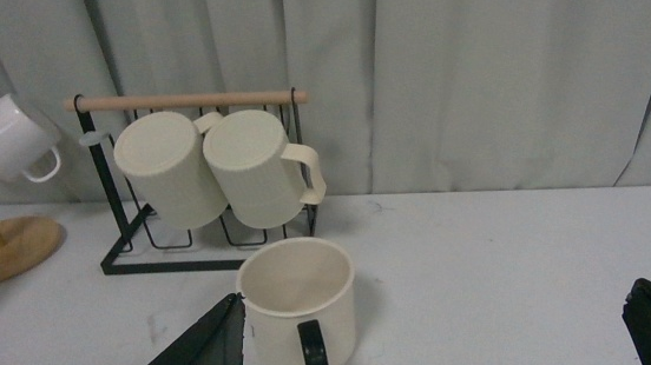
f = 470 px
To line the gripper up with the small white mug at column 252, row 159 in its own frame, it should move 11.8 cm left and 11.1 cm down.
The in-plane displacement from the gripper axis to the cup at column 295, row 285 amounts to 8.6 cm left and 22.6 cm down.
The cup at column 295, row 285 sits 35.5 cm from the gripper's fingertips.
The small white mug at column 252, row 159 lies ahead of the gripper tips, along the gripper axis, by 29.2 cm.
